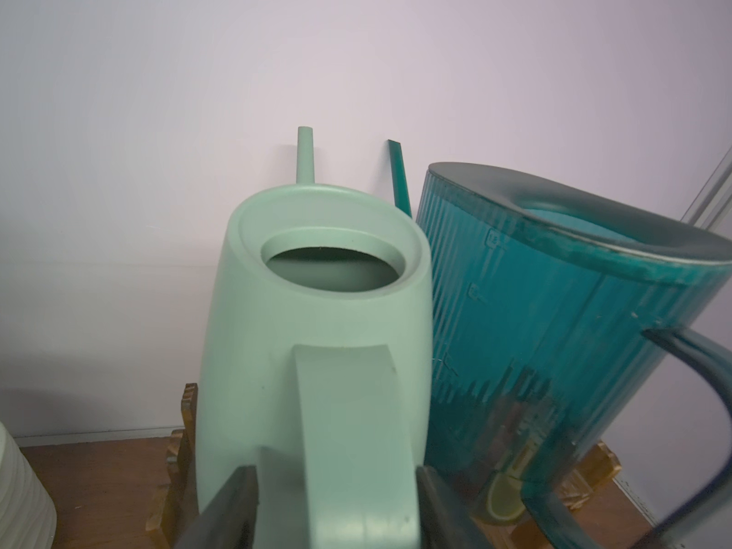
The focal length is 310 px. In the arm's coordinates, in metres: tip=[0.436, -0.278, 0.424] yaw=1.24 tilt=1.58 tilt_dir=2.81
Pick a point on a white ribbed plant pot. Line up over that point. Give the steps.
White ribbed plant pot: at (6, 517)
Where the gripper would land: (331, 470)
Gap right in the image ≈ -0.286 m
Gap up in the image ≈ 0.119 m, after correcting for the viewing angle (in raw pixels, the point is below the landing spot)
Image right, in the arm's axes = (cos(yaw), sin(yaw)) = (cos(1.24), sin(1.24)) = (0.325, 0.946)
Image up, in the arm's axes = (-sin(yaw), cos(yaw)) = (-0.946, 0.325)
Move = gap right × image right + gap up × image up = -0.286 × (0.325, 0.946) + 0.119 × (-0.946, 0.325) = (-0.206, -0.232) m
New position = tip + move = (0.436, -0.278) + (-0.206, -0.232) = (0.230, -0.510) m
Distance to move = √((-0.206)² + (-0.232)²) = 0.310 m
Lined up already (within 0.02 m)? 0.310 ≥ 0.02, so no
